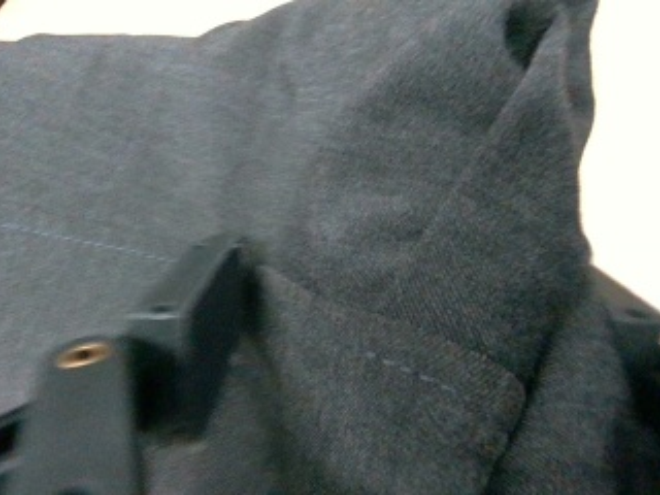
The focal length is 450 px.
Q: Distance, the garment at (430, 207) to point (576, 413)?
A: 4.1 cm
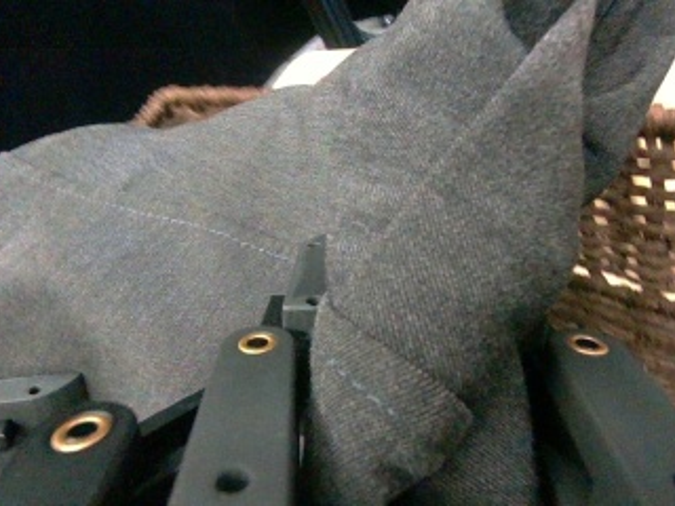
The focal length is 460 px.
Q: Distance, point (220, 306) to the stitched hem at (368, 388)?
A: 5.9 cm
